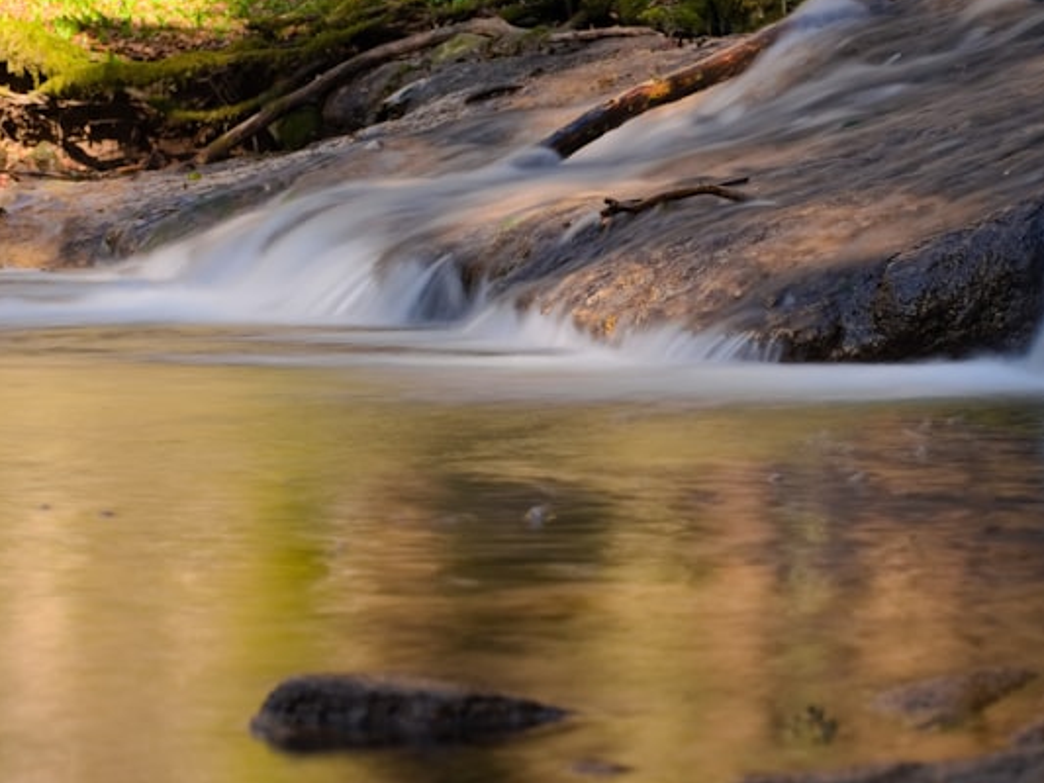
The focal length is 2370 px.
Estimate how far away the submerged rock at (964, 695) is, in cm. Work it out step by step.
Opposite edges: (872, 704), (1035, 675)
True span ≈ 21.2 cm
Span in the image = √((1035 - 872)² + (704 - 675)²) = 166 px
Depth = focal length × true span / span in the image = 2370 × 21.2 / 166 = 302.7 cm
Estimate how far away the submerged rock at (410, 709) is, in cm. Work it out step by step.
Opposite edges: (250, 725), (567, 709)
True span ≈ 39.1 cm
Span in the image = √((567 - 250)² + (725 - 709)²) = 317 px
Depth = focal length × true span / span in the image = 2370 × 39.1 / 317 = 292.3 cm
